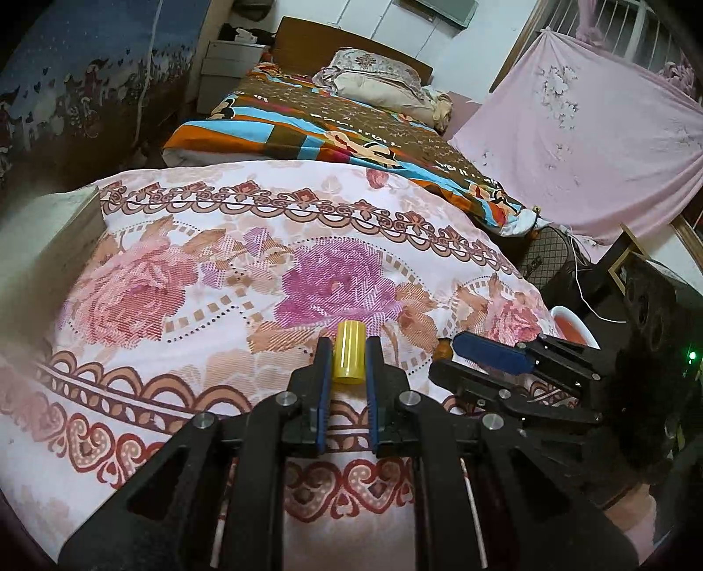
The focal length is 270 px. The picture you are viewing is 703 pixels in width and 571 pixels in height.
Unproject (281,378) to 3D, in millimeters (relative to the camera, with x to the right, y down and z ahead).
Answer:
(-28, 43, 110)

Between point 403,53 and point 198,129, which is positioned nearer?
point 198,129

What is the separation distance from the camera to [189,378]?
0.308ft

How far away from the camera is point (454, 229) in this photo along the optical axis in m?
0.258

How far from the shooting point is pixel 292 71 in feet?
5.573

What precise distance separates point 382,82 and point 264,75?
2.700 feet

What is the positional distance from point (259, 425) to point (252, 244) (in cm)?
12.0

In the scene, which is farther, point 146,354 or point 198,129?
point 198,129

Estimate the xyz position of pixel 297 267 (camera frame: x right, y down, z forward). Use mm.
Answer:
(-30, -8, 164)

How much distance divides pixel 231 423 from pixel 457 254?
0.727 ft

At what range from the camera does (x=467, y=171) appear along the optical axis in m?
1.131

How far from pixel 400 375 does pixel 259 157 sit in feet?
1.576

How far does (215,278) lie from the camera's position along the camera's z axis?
139mm

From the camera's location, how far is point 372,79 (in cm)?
152.1

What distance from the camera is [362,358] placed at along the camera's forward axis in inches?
4.56

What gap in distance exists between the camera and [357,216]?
0.204m

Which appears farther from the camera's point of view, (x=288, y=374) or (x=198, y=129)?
(x=198, y=129)

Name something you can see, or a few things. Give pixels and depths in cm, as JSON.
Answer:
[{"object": "floral quilt", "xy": [220, 272], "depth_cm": 14.2}, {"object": "yellow cylinder", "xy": [348, 350], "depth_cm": 11.6}, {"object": "orange bin", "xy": [570, 327], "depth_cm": 39.0}]
